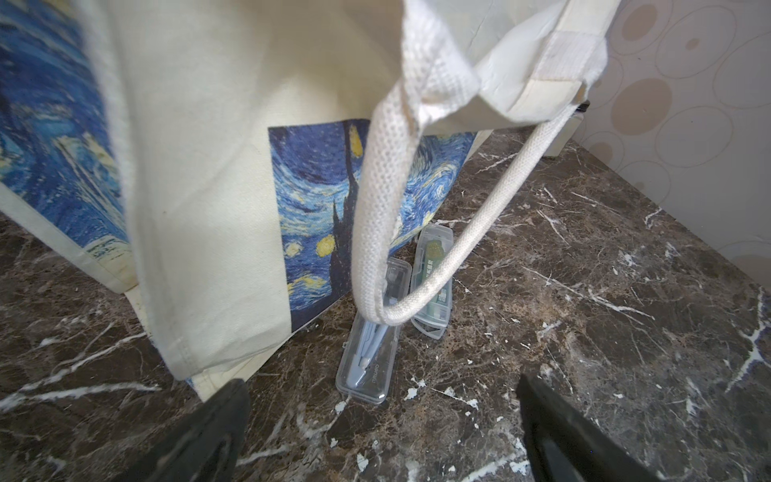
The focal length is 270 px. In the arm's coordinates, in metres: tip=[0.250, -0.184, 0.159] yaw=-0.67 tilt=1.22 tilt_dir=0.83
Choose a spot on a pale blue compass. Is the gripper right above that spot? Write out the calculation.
Pale blue compass: at (370, 354)
Spot straight below the gripper: (345, 452)
Offset right in the picture ≈ 0.015 m
Offset up in the picture ≈ 0.065 m
Picture right, in the arm's axes = (cos(yaw), sin(yaw)) = (cos(-0.67), sin(-0.67)) = (0.784, -0.621)
Picture up, in the arm's axes = (-sin(yaw), cos(yaw)) = (0.621, 0.784)
Move = offset right · picture right + offset up · picture up = 0.015 · (0.784, -0.621) + 0.065 · (0.621, 0.784) = (0.052, 0.042) m
Goal = tip + move = (0.250, -0.184) + (0.052, 0.042) = (0.302, -0.142) m
Distance to move = √(0.052² + 0.042²) = 0.067 m
Lined up (within 0.02 m)? 0.067 ≥ 0.02, so no
